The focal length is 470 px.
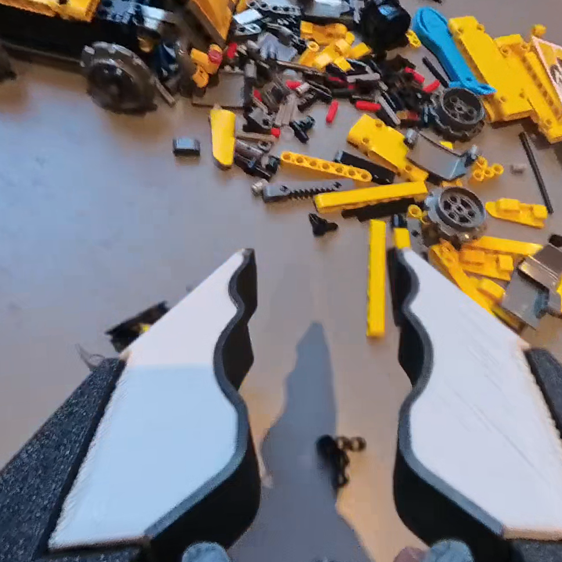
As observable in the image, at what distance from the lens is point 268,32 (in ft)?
1.080

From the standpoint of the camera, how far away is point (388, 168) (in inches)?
11.32

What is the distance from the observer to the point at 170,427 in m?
0.079

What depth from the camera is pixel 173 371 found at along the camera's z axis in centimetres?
9.1

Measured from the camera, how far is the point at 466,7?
36.7 cm

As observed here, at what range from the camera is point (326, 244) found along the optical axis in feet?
0.891
